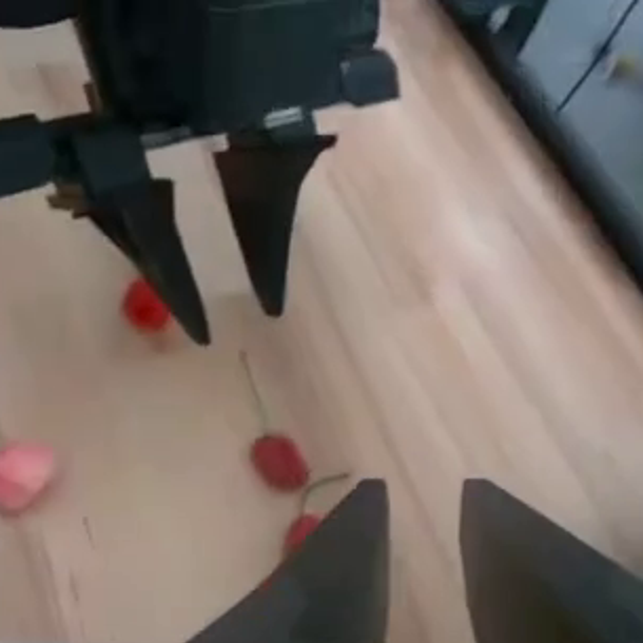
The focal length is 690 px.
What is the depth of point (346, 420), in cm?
33.5
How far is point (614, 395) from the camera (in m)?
0.405
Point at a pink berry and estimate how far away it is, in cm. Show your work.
Position in the image: (20, 471)
Edge pixels: (18, 443), (18, 513)
Apparent size = 513 - 443 = 70 px
Actual size ~ 2.6 cm
Depth = focal length * actual size / apparent size = 690 * 2.6 / 70 = 25.6 cm
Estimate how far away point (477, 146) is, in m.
0.483
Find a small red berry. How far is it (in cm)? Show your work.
Position in the image: (277, 456)
Edge pixels: (265, 435), (292, 489)
Apparent size = sqrt((292 - 265)**2 + (489 - 435)**2) = 60 px
Actual size ~ 2.7 cm
Depth = focal length * actual size / apparent size = 690 * 2.7 / 60 = 31.1 cm
